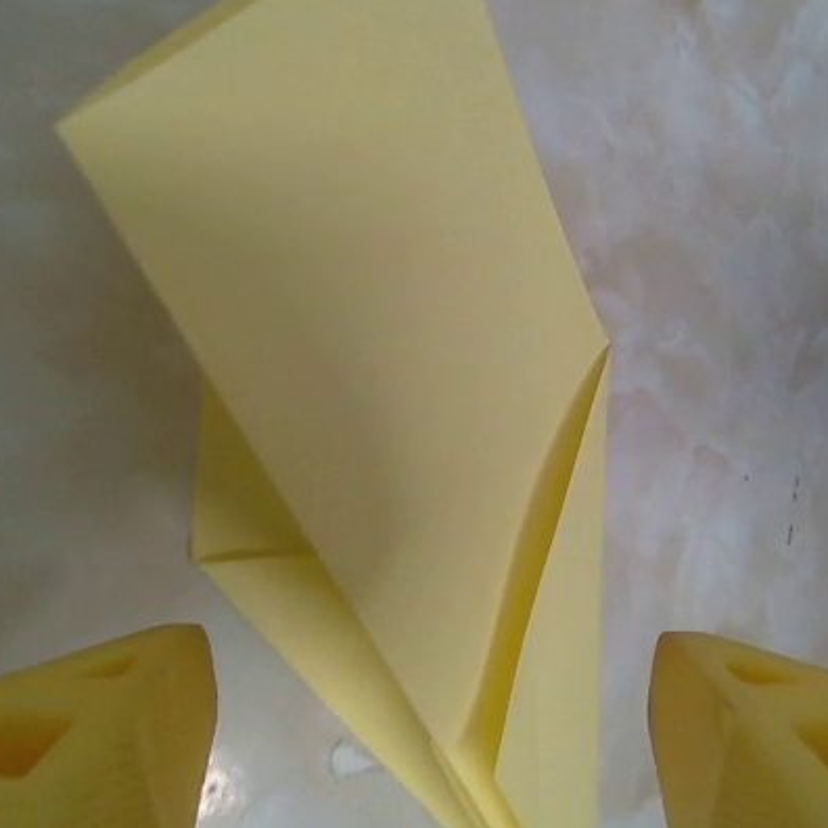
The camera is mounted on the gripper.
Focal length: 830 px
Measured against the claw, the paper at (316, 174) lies left.
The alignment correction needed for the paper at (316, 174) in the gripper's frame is 0.014 meters to the left and 0.049 meters up.
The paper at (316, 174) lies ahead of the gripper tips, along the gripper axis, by 0.033 meters.
